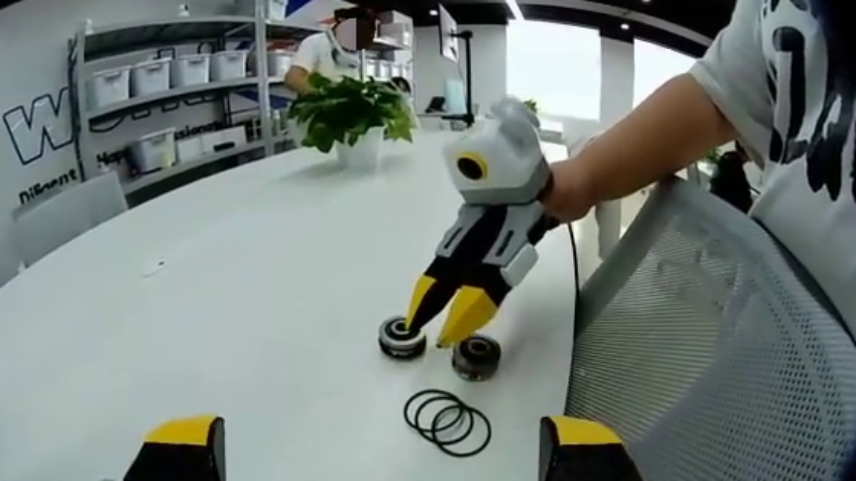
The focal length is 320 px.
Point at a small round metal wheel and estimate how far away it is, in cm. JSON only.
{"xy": [399, 344], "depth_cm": 27.3}
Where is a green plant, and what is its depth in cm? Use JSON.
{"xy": [338, 112], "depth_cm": 79.4}
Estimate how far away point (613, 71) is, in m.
3.507
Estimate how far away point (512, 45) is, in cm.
395.3
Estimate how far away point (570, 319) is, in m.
0.315
